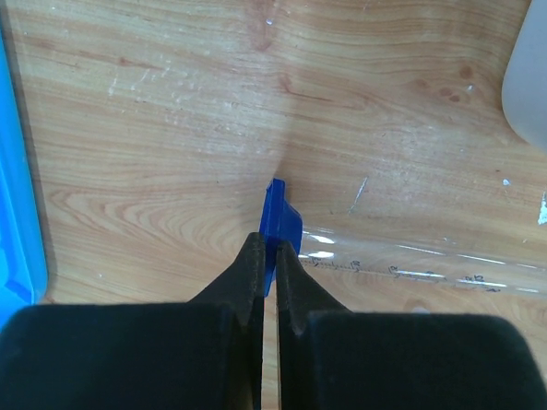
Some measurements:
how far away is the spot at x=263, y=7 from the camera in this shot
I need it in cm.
It's roughly 15.1 cm from the lens.
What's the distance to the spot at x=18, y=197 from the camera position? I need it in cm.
I'd estimate 18.8 cm.
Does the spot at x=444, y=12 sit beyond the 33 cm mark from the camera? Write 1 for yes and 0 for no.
0
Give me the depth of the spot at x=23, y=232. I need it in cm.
Looks like 19.6 cm.
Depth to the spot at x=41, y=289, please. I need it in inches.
About 8.7 in.
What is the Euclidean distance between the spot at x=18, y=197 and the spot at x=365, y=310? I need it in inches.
The distance is about 8.0 in.
